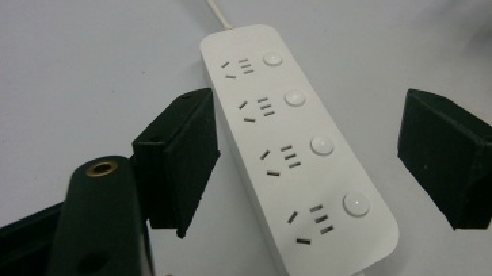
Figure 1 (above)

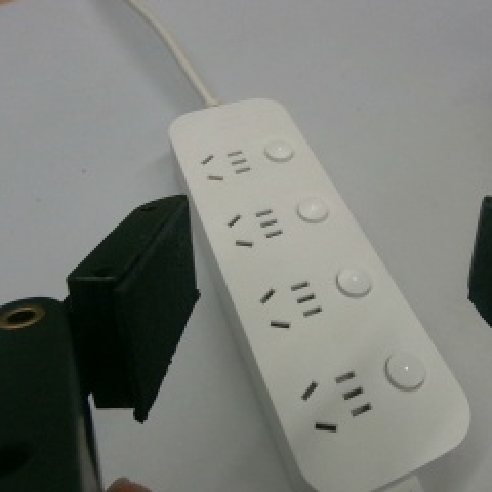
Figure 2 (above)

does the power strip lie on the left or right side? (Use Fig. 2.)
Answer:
right
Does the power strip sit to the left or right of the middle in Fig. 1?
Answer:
right
